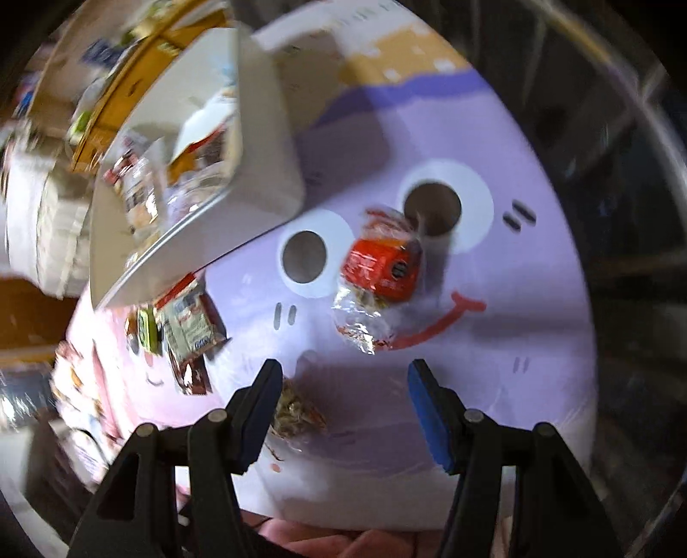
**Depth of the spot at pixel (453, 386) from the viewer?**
16.9 centimeters

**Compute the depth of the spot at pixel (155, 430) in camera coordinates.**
6.3 centimeters

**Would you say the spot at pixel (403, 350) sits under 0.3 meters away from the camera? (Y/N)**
Y

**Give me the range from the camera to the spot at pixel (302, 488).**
22.3 centimeters

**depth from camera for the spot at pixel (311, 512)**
22.2 centimeters

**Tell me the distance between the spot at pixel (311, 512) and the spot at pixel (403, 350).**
22.6 centimeters

